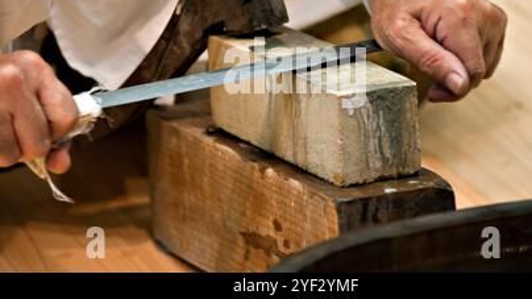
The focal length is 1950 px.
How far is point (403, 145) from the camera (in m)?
1.393
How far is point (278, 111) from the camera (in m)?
1.431
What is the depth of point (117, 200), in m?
1.699
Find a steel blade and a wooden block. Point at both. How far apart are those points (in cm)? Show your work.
Steel blade: at (232, 74), depth ≈ 138.2 cm
Wooden block: at (258, 198), depth ≈ 145.2 cm
Offset across the image ≈ 9.3 cm
Depth offset = 145.2 − 138.2 = 7.0 cm
Total distance = √(offset across the image² + depth offset²) = √(9.3² + 7.0²) = 11.6 cm
